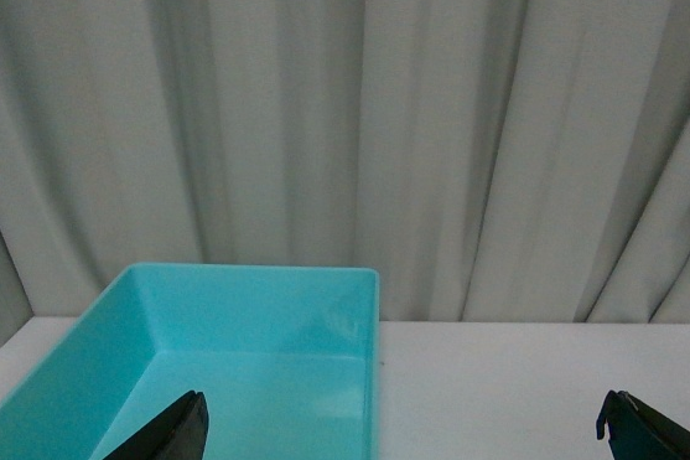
Q: Tell me which way, left or right, the TCP should go for the turquoise bin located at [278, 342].
A: The turquoise bin is positioned to the gripper's left.
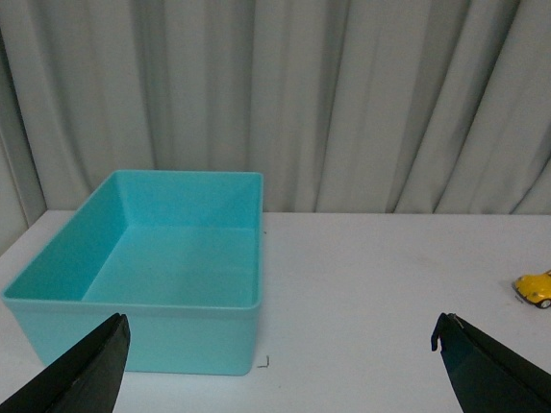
Q: Tell me which way, left or right, the TCP should go for the teal bin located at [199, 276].
A: The teal bin is positioned to the gripper's left.
